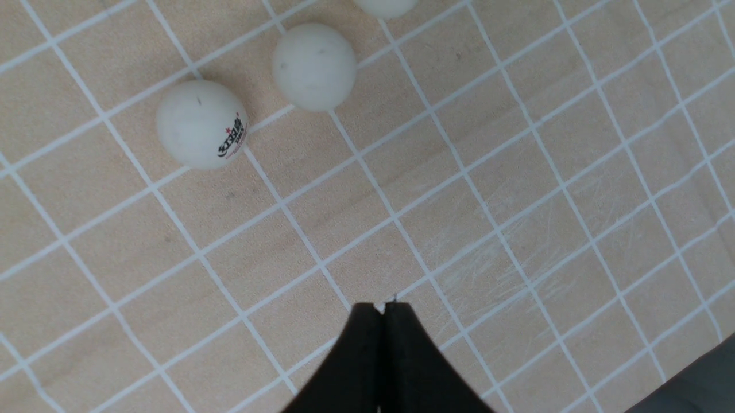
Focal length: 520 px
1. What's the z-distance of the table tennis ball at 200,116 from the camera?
22.1 cm.
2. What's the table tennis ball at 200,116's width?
3.8 cm.
